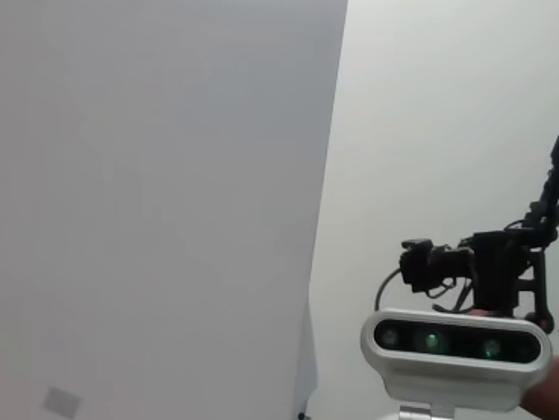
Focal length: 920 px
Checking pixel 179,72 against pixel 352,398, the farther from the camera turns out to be pixel 352,398.
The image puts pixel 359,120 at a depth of 245 cm.
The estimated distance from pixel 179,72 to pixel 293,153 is 13 cm.
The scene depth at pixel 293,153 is 84 cm.
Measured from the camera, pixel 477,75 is 249 cm away.
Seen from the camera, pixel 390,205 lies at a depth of 241 cm.
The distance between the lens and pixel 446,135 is 245 cm.
